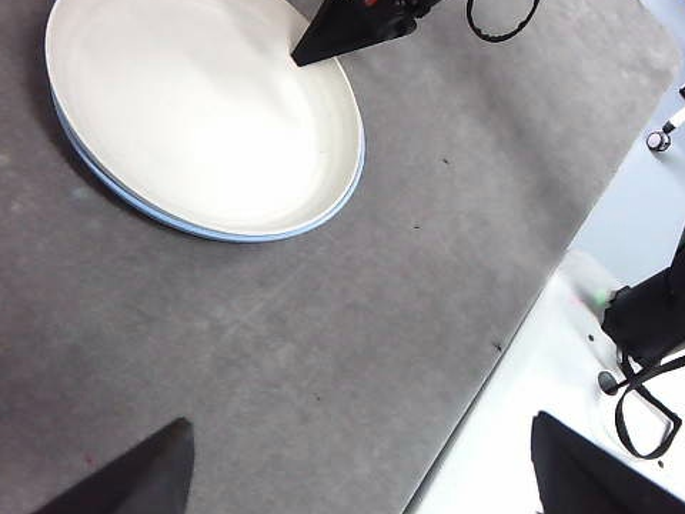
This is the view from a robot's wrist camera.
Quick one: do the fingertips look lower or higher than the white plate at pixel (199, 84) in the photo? lower
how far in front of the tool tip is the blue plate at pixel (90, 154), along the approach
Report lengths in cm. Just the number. 25.1
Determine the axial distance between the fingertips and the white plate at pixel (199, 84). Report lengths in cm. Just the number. 34.9
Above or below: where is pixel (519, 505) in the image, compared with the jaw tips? below
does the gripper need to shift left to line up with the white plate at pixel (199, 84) yes
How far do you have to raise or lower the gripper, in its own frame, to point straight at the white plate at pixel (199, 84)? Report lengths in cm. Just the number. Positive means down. -4.0
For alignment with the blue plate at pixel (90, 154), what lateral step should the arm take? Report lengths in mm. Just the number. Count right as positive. -151
